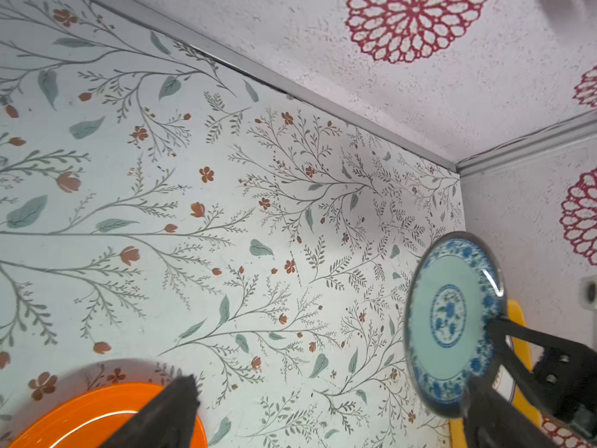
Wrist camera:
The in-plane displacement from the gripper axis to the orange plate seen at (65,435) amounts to 19.2 centimeters left and 13.8 centimeters down.
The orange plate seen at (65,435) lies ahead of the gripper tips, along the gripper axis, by 6.7 centimeters.
